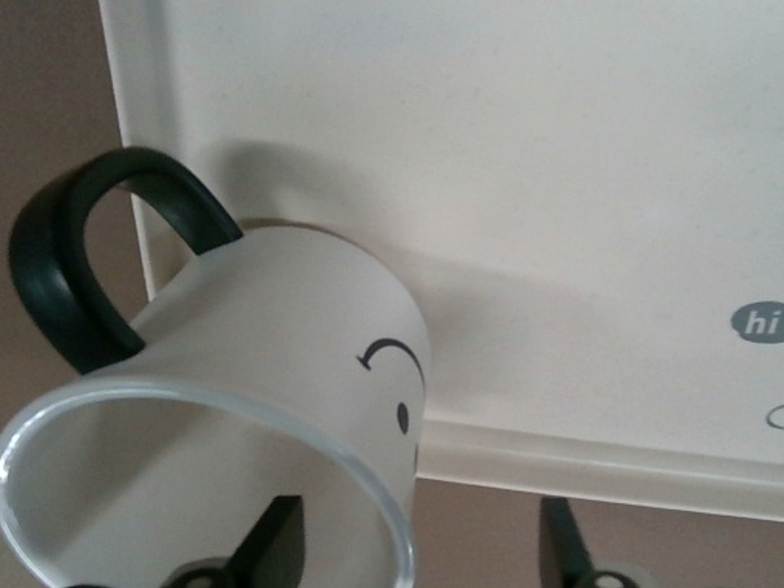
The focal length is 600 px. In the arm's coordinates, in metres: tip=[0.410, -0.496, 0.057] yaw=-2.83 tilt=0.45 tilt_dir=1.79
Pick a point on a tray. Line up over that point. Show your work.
Tray: pixel (607, 173)
Where the gripper would land: (436, 398)
Gap right in the picture ≈ 0.052 m
Gap up in the picture ≈ 0.084 m
Picture right, in the arm's axes = (cos(yaw), sin(yaw)) = (cos(-2.83), sin(-2.83)) = (-0.952, -0.307)
Picture up, in the arm's axes = (-sin(yaw), cos(yaw)) = (0.307, -0.952)
Move = gap right × picture right + gap up × picture up = 0.052 × (-0.952, -0.307) + 0.084 × (0.307, -0.952) = (-0.024, -0.096) m
New position = tip + move = (0.410, -0.496) + (-0.024, -0.096) = (0.386, -0.592) m
Length of the move = √((-0.024)² + (-0.096)²) = 0.099 m
Lined up before the move (within 0.02 m)? 0.099 ≥ 0.02, so no
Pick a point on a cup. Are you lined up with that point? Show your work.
Cup: pixel (213, 442)
Where the gripper would land: (436, 398)
Gap right in the picture ≈ -0.068 m
Gap up in the picture ≈ 0.007 m (measured in the arm's xy plane; from this camera angle, the point appears below the landing spot)
Picture right, in the arm's axes = (cos(yaw), sin(yaw)) = (cos(-2.83), sin(-2.83)) = (-0.952, -0.307)
Picture up, in the arm's axes = (-sin(yaw), cos(yaw)) = (0.307, -0.952)
Move = gap right × picture right + gap up × picture up = -0.068 × (-0.952, -0.307) + 0.007 × (0.307, -0.952) = (0.067, 0.014) m
New position = tip + move = (0.410, -0.496) + (0.067, 0.014) = (0.477, -0.482) m
Length of the move = √(0.067² + 0.014²) = 0.068 m
Lined up (within 0.02 m)? 0.068 ≥ 0.02, so no
